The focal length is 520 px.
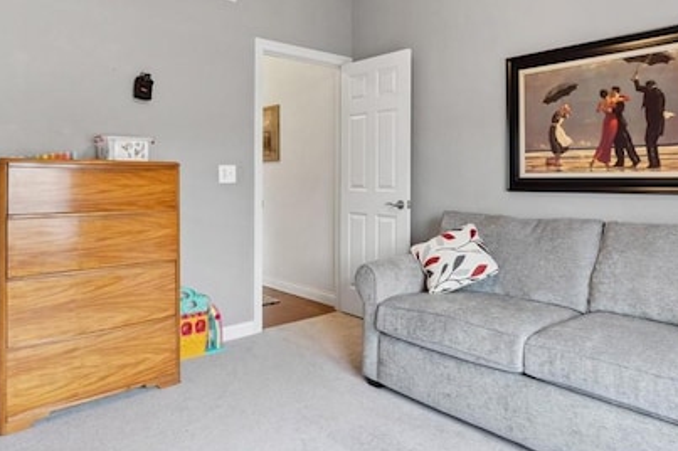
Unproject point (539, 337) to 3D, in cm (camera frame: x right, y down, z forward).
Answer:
(81, 45, 208)

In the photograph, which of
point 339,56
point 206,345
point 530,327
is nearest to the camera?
point 530,327

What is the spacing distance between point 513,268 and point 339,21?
2.52m

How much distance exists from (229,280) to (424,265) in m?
1.46

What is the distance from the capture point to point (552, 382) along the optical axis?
6.58 feet

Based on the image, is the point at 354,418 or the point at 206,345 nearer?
the point at 354,418

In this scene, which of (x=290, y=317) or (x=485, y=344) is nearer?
(x=485, y=344)

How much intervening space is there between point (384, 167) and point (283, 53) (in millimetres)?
1135

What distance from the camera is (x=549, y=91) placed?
2906 mm

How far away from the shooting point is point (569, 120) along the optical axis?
2824 mm

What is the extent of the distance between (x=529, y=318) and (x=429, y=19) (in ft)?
7.51

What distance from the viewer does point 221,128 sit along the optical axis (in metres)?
3.54

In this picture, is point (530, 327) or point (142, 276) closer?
point (530, 327)

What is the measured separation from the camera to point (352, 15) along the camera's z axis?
4.20 meters

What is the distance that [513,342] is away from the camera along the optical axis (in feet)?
6.95

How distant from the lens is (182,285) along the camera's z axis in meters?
3.44

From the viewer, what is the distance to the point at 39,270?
2435mm

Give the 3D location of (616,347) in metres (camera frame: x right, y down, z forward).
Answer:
(1.03, 0.45, 1.88)

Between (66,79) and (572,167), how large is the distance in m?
2.88

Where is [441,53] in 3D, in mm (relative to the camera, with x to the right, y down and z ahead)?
(727, -1217, 3512)

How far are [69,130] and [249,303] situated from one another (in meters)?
1.61

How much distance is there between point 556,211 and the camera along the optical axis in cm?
296

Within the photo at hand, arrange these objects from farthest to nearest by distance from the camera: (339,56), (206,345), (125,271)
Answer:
1. (339,56)
2. (206,345)
3. (125,271)
